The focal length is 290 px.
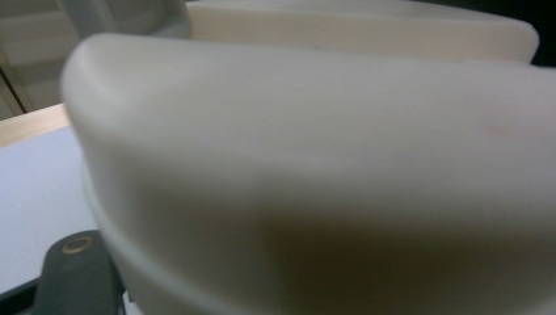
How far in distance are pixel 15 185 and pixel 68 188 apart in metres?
0.03

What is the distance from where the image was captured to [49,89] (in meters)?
1.13

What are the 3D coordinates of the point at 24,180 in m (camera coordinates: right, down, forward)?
(-0.164, 0.015, 0.182)

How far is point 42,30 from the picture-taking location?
3.397 ft

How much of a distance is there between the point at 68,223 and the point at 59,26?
4.169 ft

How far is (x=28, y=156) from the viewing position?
0.20 m

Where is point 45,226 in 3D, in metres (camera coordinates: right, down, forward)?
(-0.127, 0.037, 0.154)

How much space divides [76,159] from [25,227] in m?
0.06

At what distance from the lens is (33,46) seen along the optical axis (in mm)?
1034

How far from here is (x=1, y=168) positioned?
19.1 cm

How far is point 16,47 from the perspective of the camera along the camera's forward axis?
1.00 meters

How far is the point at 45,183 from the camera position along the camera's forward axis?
181 millimetres

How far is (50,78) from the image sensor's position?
111.3 centimetres

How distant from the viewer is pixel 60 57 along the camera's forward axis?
3.640 feet

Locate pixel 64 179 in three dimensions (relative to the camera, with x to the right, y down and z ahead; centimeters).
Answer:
(-13.9, 1.4, 18.4)
